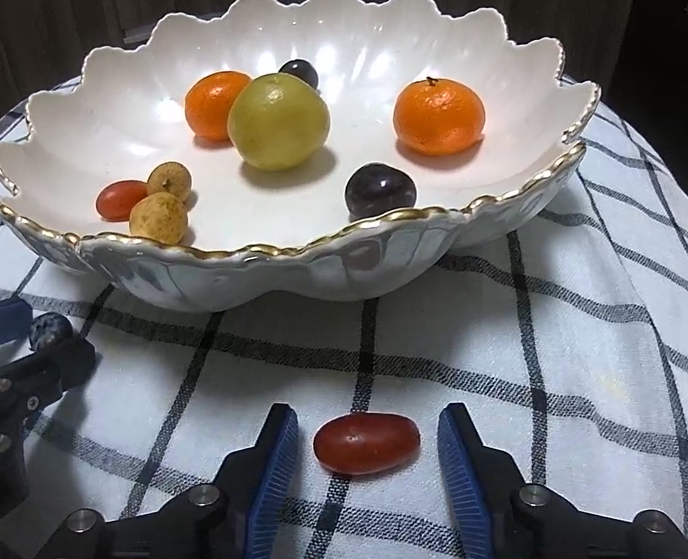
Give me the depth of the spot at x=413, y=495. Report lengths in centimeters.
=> 11.0 cm from the camera.
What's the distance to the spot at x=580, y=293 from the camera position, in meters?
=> Maybe 0.152 m.
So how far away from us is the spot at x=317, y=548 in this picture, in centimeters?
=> I'd say 10.1 cm.
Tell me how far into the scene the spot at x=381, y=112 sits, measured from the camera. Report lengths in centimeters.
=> Its depth is about 24.4 cm.
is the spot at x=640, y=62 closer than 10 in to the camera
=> No.
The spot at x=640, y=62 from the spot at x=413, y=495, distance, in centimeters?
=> It comes to 76.7 cm.
